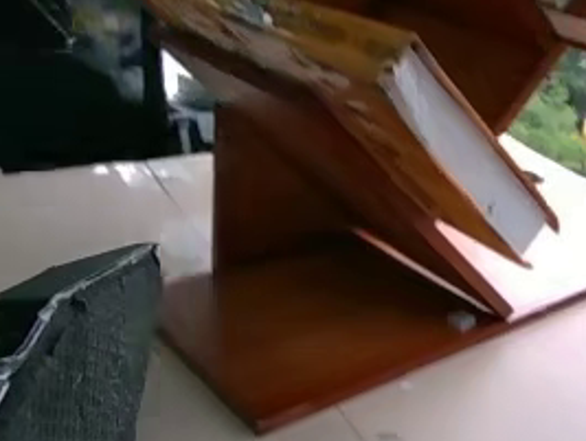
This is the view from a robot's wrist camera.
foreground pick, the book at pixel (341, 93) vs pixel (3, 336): pixel (3, 336)
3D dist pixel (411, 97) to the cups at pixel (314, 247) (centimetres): not in the image
